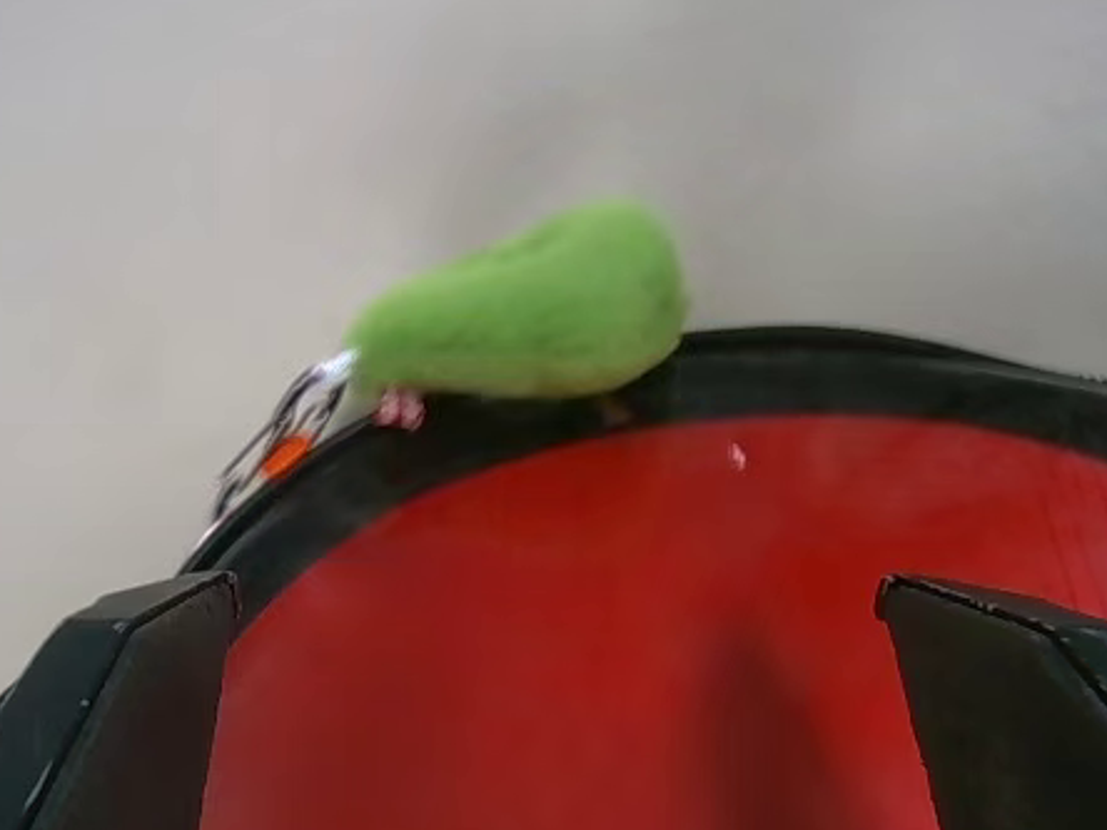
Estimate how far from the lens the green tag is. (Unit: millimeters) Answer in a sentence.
I'd say 155 millimetres.
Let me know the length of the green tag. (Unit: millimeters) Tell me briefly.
61 millimetres end to end.
